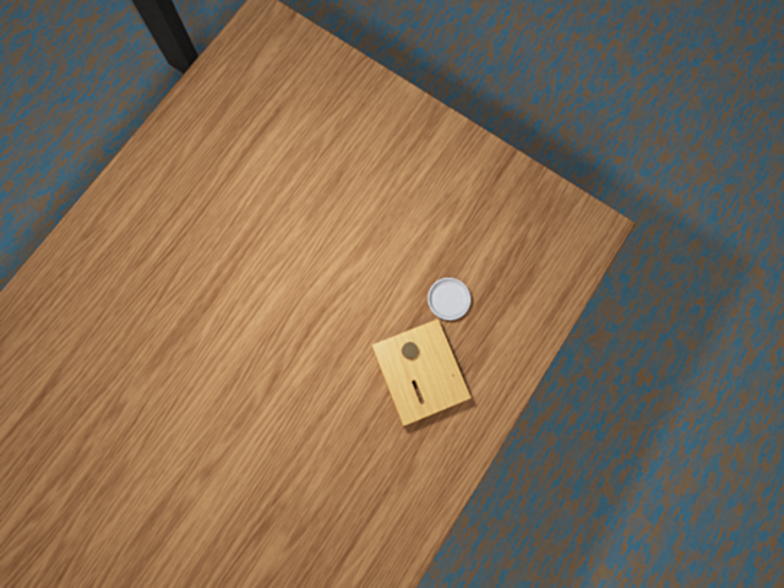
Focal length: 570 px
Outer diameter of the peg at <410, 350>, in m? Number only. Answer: 0.03
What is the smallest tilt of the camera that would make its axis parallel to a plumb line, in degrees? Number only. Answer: 12
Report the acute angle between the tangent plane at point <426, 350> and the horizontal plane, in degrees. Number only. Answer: 0
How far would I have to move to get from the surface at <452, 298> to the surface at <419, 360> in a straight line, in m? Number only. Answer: 0.15
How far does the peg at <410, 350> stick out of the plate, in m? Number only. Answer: 0.01
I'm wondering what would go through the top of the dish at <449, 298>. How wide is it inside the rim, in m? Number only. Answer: 0.08
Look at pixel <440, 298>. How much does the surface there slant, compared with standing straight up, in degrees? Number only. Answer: 90
